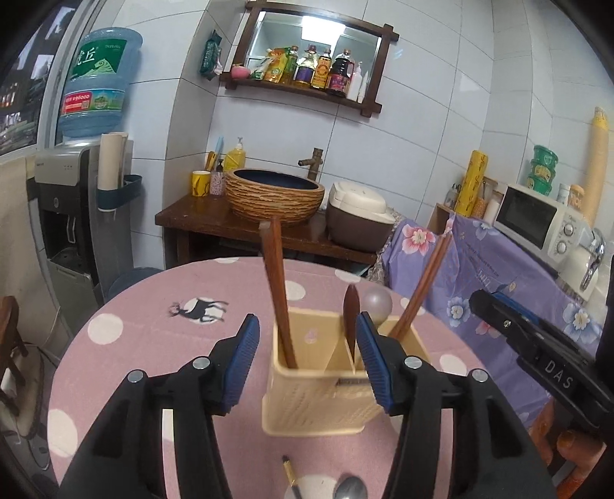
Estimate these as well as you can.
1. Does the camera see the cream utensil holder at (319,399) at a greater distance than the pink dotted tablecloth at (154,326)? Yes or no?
No.
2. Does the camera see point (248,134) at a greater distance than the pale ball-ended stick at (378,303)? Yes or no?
Yes.
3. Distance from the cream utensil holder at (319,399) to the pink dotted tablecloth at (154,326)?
Approx. 29.2 centimetres.
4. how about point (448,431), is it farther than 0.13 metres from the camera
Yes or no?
Yes.
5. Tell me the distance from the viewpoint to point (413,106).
Approx. 94.5 centimetres.
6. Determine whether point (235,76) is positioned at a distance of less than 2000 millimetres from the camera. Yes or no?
Yes.
